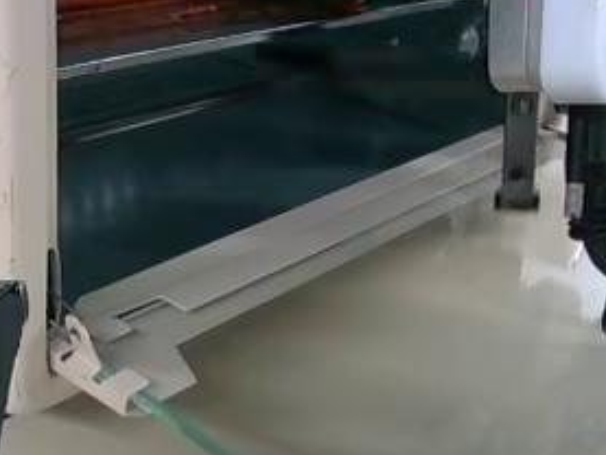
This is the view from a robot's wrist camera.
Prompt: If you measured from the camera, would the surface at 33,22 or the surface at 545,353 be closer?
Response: the surface at 33,22

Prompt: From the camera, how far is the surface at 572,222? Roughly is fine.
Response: about 252 mm

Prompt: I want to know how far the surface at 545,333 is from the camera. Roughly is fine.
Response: about 303 mm

